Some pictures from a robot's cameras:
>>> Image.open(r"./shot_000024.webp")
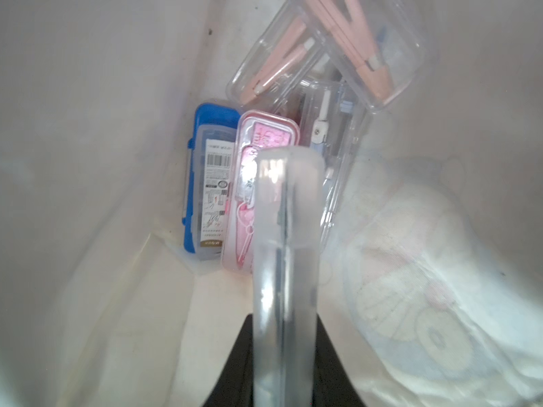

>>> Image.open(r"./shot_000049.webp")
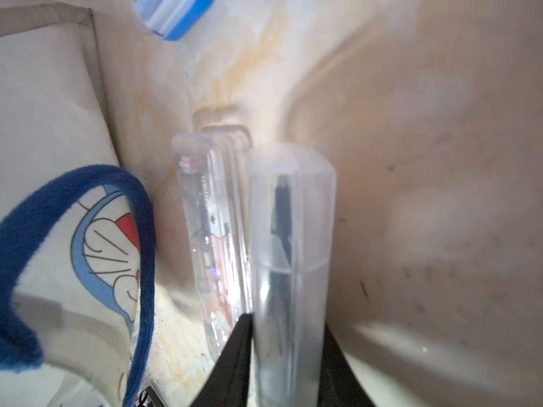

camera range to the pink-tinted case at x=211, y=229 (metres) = 0.122
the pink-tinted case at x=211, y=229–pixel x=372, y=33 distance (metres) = 0.101
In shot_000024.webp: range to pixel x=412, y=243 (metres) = 0.143
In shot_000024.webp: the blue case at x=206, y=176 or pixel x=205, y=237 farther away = pixel x=205, y=237
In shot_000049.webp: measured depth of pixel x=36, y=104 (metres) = 0.133
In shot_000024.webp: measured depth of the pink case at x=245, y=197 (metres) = 0.196
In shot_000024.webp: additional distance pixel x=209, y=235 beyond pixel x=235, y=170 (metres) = 0.037
